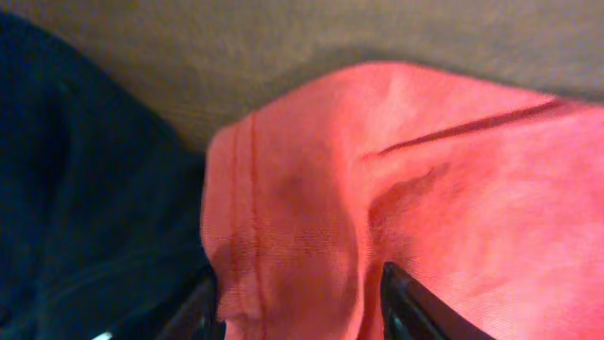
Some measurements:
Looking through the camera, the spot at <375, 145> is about 11 cm away.
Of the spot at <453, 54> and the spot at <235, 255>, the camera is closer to the spot at <235, 255>.
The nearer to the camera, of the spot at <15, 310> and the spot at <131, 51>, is the spot at <15, 310>.
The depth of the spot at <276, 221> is 10 cm.
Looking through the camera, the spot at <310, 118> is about 11 cm away.
